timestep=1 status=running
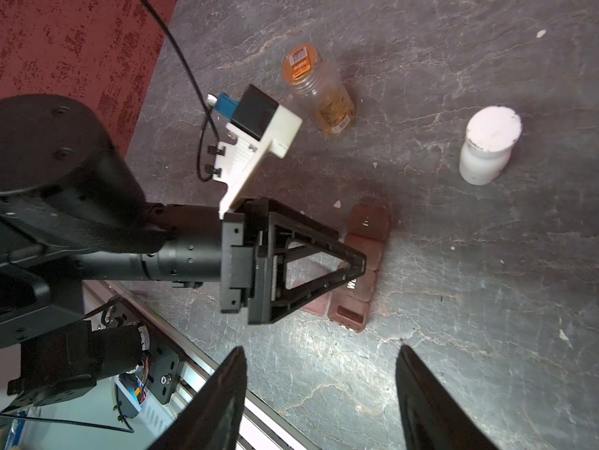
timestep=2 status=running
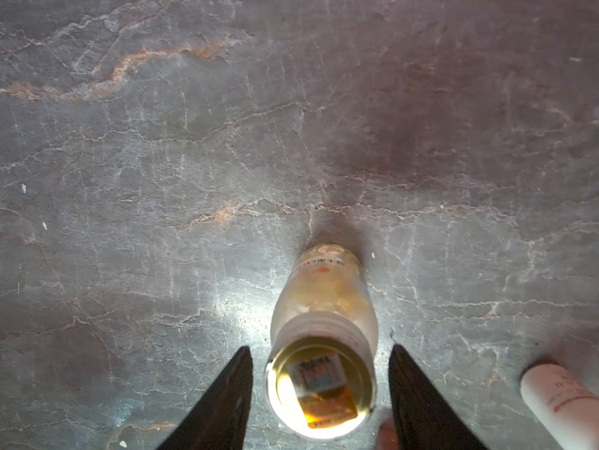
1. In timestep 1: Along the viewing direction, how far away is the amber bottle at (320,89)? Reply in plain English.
Roughly 23.8 cm.
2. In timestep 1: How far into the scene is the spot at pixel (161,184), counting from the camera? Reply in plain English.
It's about 48.0 cm away.
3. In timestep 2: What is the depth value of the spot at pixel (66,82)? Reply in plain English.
Around 18.6 cm.
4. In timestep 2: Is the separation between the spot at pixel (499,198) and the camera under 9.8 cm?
No.
